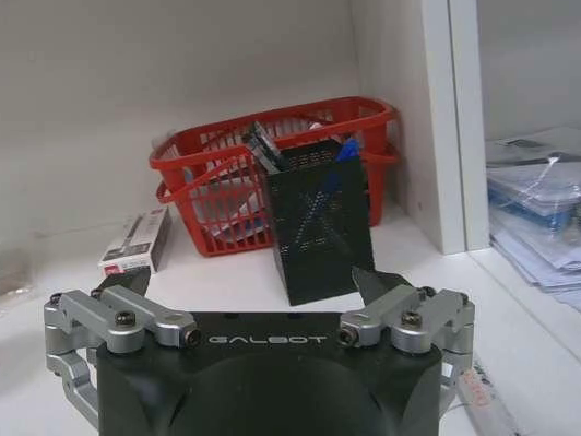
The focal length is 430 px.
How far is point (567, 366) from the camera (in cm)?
23.2
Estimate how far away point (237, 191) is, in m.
0.412
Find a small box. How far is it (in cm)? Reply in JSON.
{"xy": [135, 247], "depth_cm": 46.3}
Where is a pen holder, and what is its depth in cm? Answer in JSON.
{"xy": [318, 205], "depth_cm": 31.6}
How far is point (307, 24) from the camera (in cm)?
53.3
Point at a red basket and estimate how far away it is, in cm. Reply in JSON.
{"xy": [211, 176], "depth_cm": 39.7}
